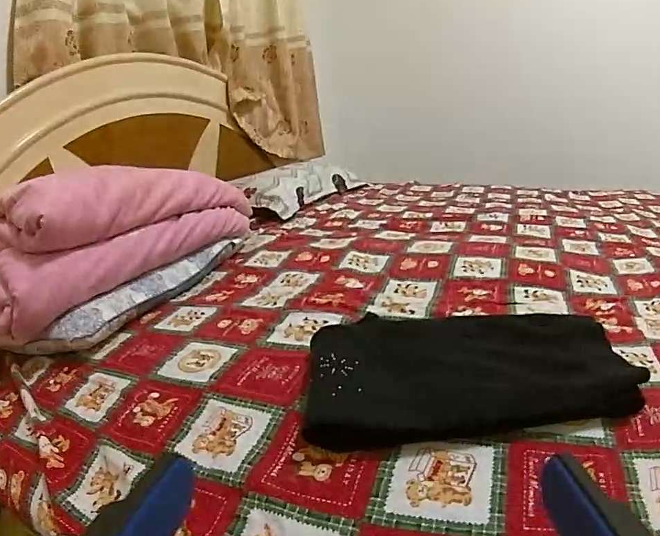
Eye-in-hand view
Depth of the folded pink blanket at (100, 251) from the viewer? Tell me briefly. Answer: About 56.3 cm.
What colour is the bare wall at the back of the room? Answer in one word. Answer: White
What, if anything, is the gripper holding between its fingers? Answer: Nothing, it's empty
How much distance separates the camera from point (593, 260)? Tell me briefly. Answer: 67.5 cm or so.
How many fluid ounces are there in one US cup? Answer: There are 8 US fluid ounces in one US cup.
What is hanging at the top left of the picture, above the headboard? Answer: It is a patterned beige and tan curtain.
